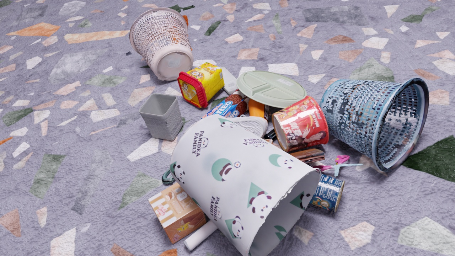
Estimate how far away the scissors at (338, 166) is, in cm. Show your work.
Opposite edges: (313, 167), (362, 164)
True span across the view ≈ 12.0 cm
Apparent span = √((362 − 313)² + (167 − 164)²) = 49 px
Focal length ≈ 330 px
Distance = focal length × true span ÷ apparent span = 330 × 12.0 ÷ 49 = 80.8 cm
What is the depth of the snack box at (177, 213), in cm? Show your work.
Opposite edges: (164, 189), (190, 233)
True span across the view ≈ 12.0 cm
Apparent span = √((190 − 164)² + (233 − 189)²) = 51 px
Distance = focal length × true span ÷ apparent span = 330 × 12.0 ÷ 51 = 77.6 cm
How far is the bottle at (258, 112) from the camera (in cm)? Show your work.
Opposite edges: (265, 104), (263, 135)
True span across the view ≈ 9.1 cm
Apparent span = √((265 − 263)² + (135 − 104)²) = 31 px
Distance = focal length × true span ÷ apparent span = 330 × 9.1 ÷ 31 = 96.9 cm
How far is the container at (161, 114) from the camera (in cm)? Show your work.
Opposite edges: (161, 93), (162, 139)
True span across the view ≈ 13.7 cm
Apparent span = √((162 − 161)² + (139 − 93)²) = 46 px
Distance = focal length × true span ÷ apparent span = 330 × 13.7 ÷ 46 = 98.3 cm
